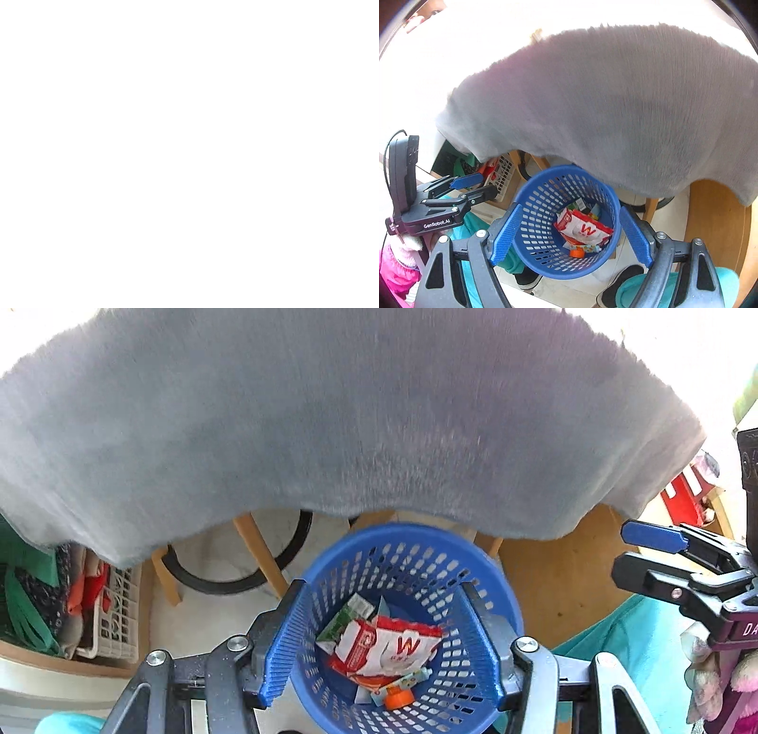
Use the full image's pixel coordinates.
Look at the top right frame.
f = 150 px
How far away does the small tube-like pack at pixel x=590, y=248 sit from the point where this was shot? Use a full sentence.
Along the camera's viewing axis, the small tube-like pack at pixel x=590, y=248 is 15.4 inches out.
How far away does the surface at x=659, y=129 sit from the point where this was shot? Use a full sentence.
Along the camera's viewing axis, the surface at x=659, y=129 is 4.1 inches out.
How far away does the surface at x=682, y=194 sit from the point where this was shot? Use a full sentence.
Along the camera's viewing axis, the surface at x=682, y=194 is 20.0 inches out.
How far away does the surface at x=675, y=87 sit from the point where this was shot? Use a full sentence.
Along the camera's viewing axis, the surface at x=675, y=87 is 2.7 inches out.
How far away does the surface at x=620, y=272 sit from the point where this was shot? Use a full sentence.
Along the camera's viewing axis, the surface at x=620, y=272 is 18.3 inches out.
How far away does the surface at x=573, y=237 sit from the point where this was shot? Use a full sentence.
Along the camera's viewing axis, the surface at x=573, y=237 is 16.0 inches out.
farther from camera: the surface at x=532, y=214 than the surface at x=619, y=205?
Yes.
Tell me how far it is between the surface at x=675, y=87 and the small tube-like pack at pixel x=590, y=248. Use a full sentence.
The 3D distance between the surface at x=675, y=87 and the small tube-like pack at pixel x=590, y=248 comes to 17.5 inches.
